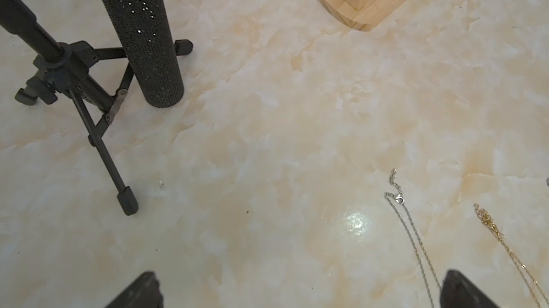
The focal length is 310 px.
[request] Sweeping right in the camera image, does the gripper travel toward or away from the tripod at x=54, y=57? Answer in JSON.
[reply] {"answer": "away from"}
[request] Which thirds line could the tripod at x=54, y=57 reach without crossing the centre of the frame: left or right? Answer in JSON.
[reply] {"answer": "left"}
